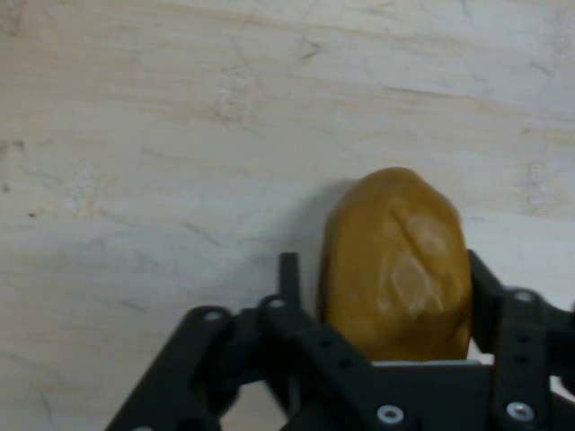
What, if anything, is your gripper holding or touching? A rounded, brownish-yellow object that looks like a potato is between the gripper's fingers.
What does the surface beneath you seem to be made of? Light-coloured wood
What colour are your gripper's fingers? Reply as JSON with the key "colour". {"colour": "black"}
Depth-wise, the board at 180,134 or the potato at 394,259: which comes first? potato
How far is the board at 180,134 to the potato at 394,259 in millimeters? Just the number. 96
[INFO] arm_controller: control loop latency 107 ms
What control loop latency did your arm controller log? The logged control loop latency was 107 ms.
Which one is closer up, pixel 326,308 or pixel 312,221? pixel 326,308
